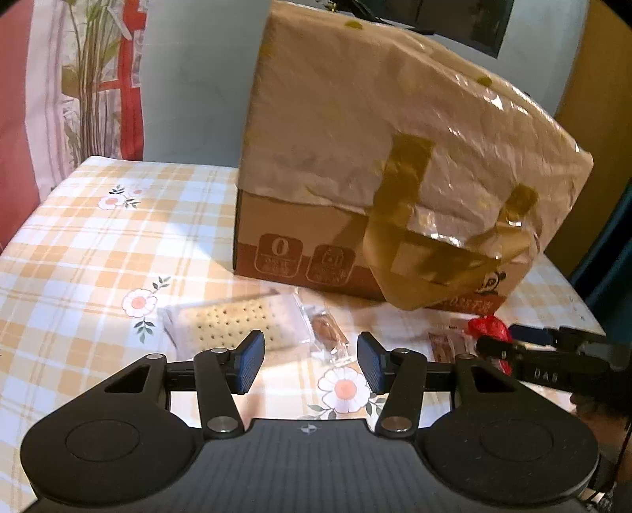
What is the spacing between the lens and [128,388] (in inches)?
2.93

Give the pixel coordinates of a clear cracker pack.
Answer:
(236, 323)

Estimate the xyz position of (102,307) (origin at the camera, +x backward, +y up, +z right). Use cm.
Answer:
(-19.9, -3.2, -17.1)

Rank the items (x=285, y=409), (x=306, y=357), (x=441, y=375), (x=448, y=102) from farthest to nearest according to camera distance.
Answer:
(x=306, y=357) → (x=285, y=409) → (x=448, y=102) → (x=441, y=375)

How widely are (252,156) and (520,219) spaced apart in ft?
0.735

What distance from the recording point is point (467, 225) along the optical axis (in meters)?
0.209

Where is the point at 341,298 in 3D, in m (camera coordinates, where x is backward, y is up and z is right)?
(-0.270, -0.029, 0.030)

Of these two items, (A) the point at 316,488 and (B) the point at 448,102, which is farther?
(B) the point at 448,102

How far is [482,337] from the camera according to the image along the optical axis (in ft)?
0.780

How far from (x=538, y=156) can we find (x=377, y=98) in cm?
13.6

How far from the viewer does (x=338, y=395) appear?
198mm

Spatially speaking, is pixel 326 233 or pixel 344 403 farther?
pixel 326 233

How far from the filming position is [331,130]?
17.3cm

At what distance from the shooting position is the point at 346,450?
2.05 inches

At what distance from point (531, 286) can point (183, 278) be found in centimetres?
48.1

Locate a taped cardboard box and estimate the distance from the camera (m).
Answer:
[395,177], 0.191 m

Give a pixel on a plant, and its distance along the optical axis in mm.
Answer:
[91,79], 332 mm

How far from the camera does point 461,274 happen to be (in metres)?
0.235

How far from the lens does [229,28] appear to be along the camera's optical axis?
2.775 ft

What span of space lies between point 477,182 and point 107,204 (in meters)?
0.389

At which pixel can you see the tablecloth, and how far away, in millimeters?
(79, 245), 239 millimeters
